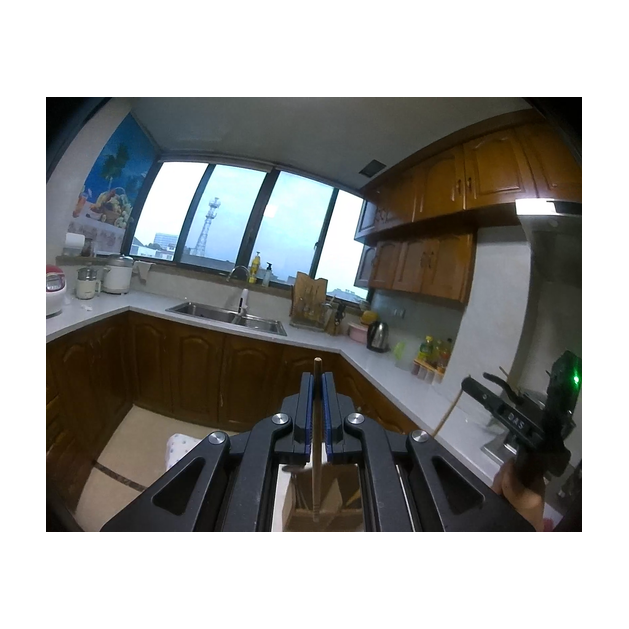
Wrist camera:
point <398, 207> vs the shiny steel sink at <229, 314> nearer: point <398, 207>
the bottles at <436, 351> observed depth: 1.153m
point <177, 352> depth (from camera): 1.029m
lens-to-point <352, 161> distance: 1.298m
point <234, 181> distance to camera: 1.513m
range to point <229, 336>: 1.110m
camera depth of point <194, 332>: 1.040m
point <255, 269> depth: 1.603m
